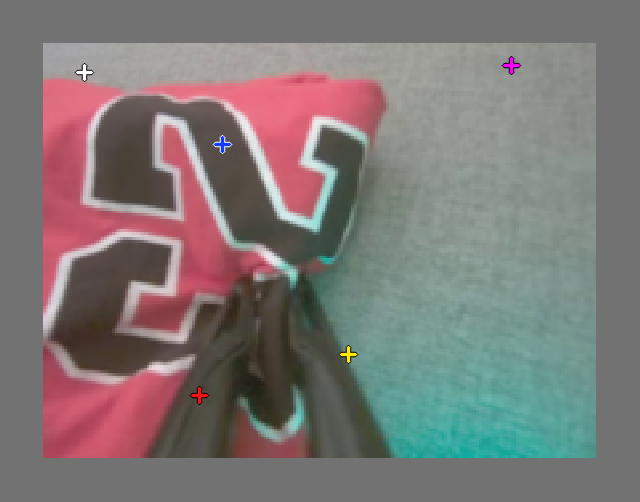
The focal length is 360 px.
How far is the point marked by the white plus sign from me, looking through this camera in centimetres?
17.7 centimeters.
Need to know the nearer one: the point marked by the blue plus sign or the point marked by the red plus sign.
The point marked by the red plus sign.
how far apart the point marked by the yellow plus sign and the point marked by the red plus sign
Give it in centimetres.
4.4 centimeters.
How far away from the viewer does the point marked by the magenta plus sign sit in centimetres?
13.1 centimeters.
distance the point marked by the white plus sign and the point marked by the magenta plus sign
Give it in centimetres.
19.9 centimeters.
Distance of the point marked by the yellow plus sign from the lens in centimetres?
9.5 centimeters.
